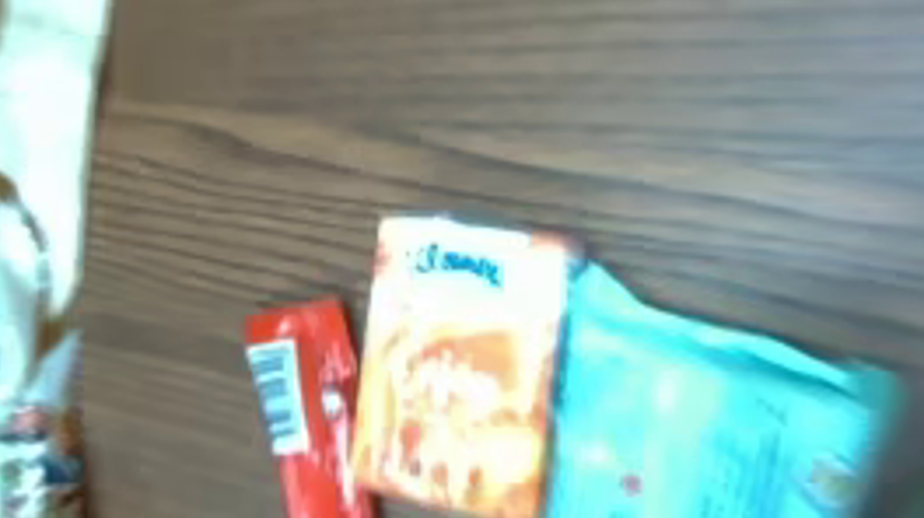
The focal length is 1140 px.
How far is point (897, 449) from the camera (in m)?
0.28
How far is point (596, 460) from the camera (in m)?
0.31
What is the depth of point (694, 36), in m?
0.31
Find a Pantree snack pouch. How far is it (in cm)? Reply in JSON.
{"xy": [467, 281], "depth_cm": 30.9}
